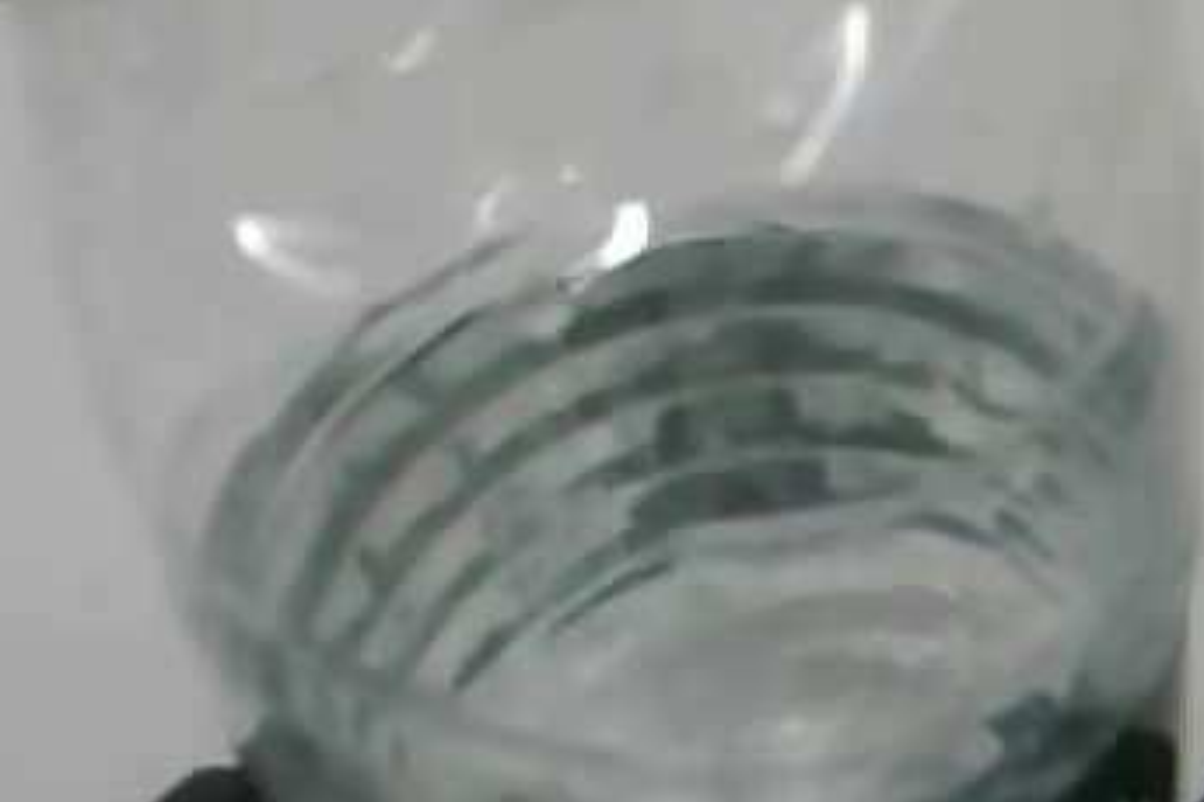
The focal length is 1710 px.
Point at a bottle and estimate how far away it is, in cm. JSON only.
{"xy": [621, 141], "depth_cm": 30.2}
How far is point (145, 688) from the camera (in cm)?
21.3
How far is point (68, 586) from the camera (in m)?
0.231
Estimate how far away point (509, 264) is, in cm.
27.5
